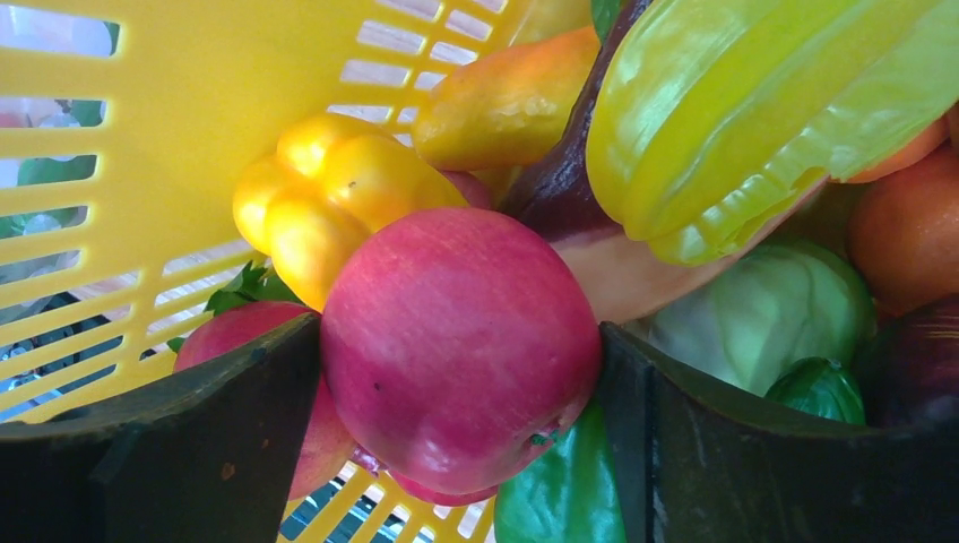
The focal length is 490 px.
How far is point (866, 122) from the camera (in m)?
0.096
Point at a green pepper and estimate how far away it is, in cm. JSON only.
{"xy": [566, 487], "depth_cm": 16.1}
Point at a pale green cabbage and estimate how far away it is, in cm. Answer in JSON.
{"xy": [769, 317], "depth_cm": 16.8}
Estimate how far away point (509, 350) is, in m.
0.109
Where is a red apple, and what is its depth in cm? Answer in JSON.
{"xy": [452, 350], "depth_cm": 10.8}
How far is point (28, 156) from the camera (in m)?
0.108
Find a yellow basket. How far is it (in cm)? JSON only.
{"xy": [170, 91], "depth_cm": 12.4}
